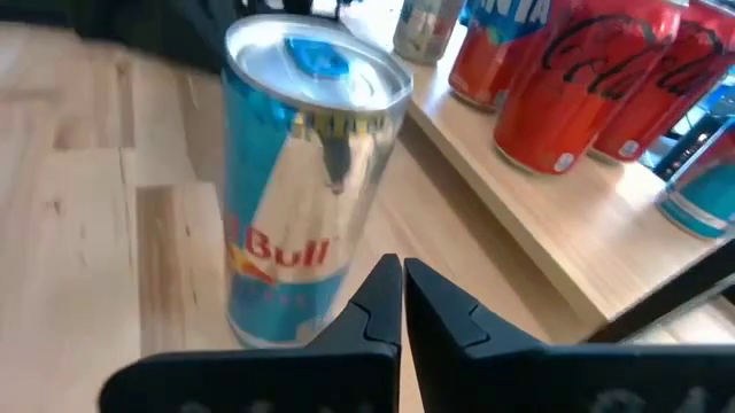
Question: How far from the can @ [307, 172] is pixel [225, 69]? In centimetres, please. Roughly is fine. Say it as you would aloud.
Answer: three centimetres

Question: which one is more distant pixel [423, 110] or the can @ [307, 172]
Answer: pixel [423, 110]

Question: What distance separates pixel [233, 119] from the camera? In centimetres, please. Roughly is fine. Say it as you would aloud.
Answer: ten centimetres

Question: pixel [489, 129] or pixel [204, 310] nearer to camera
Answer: pixel [204, 310]

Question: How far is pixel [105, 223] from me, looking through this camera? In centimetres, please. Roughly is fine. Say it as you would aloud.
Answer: twenty centimetres

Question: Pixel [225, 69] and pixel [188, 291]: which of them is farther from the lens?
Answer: pixel [188, 291]

